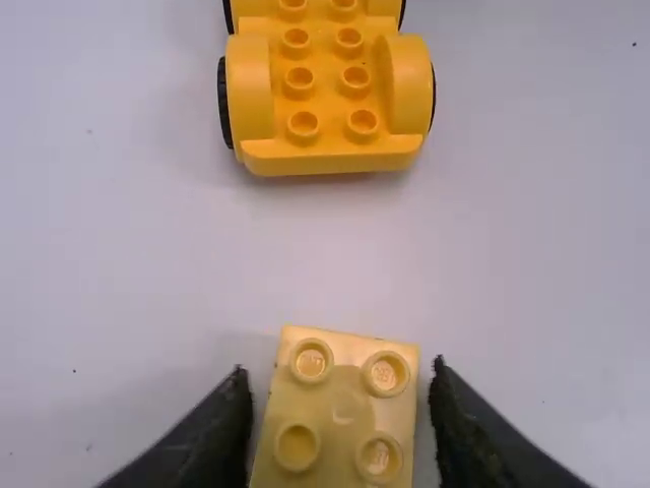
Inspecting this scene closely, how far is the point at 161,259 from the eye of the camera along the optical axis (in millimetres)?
113

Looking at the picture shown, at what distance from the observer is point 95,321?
104 millimetres

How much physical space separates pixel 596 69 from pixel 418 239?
111mm

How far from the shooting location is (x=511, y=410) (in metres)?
0.105

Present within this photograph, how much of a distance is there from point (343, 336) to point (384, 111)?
0.209ft

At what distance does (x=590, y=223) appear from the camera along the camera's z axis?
0.130 metres

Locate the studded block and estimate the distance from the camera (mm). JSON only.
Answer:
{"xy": [345, 417], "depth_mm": 82}

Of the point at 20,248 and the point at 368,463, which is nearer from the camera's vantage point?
the point at 368,463

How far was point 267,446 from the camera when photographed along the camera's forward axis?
0.080 meters

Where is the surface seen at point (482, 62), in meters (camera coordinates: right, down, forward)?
(0.058, -0.072, 0.154)

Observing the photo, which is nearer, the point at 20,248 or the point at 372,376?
the point at 372,376

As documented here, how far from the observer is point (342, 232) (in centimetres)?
12.0

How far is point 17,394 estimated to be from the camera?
9.6 centimetres

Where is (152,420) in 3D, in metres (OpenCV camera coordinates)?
(-0.045, 0.042, 0.097)

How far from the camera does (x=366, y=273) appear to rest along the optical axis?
0.116 metres

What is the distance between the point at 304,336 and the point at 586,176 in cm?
11.6

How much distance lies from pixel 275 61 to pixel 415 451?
0.113 meters
